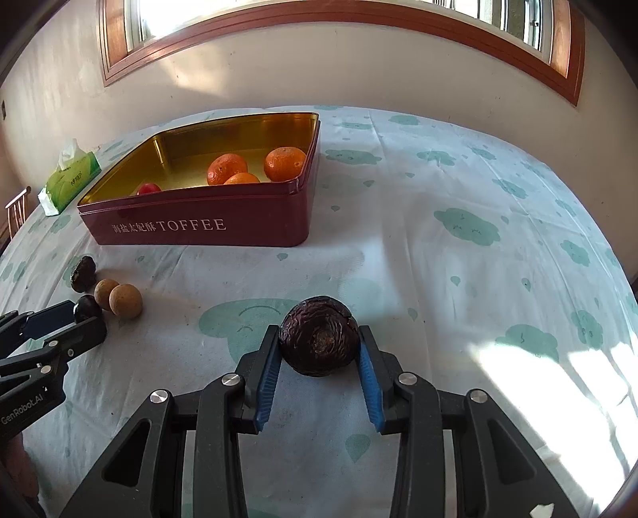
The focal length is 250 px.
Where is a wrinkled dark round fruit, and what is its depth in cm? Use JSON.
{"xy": [319, 342], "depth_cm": 10.3}
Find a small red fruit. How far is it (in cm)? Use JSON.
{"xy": [147, 187], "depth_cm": 18.9}
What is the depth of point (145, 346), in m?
0.121
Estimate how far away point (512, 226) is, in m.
0.196
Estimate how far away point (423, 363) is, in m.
0.115
